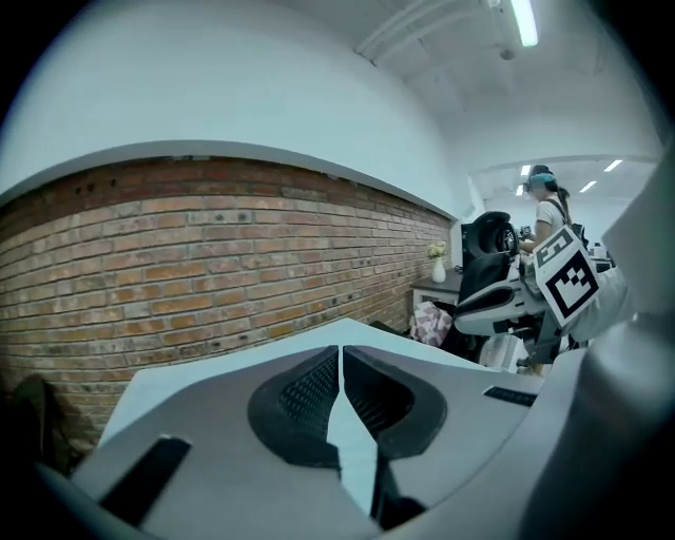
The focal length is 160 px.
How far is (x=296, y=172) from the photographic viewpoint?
2.137 feet

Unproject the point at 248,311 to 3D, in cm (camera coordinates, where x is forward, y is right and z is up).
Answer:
(55.5, -34.7, -16.6)

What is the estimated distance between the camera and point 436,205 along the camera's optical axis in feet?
4.239

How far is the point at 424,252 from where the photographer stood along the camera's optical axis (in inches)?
55.76

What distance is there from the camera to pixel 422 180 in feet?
3.693

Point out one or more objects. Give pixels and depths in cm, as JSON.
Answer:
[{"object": "cloth", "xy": [430, 324], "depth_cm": 82.4}]

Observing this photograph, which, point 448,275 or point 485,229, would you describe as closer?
point 485,229

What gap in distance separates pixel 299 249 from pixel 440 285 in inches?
39.93

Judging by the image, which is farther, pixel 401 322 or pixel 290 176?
pixel 401 322

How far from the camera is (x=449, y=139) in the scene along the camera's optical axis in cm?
170.4

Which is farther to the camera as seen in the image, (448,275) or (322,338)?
(448,275)

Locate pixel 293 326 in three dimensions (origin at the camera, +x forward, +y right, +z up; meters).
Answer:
(0.668, -0.199, -0.257)

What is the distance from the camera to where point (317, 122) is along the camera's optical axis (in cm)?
54.7

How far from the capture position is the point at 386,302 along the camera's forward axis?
3.485ft

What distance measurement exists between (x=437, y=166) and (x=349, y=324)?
1.853m

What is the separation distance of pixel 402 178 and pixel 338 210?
53.4 centimetres

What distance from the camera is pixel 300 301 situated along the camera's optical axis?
68.6 cm

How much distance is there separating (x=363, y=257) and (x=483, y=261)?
61.4cm
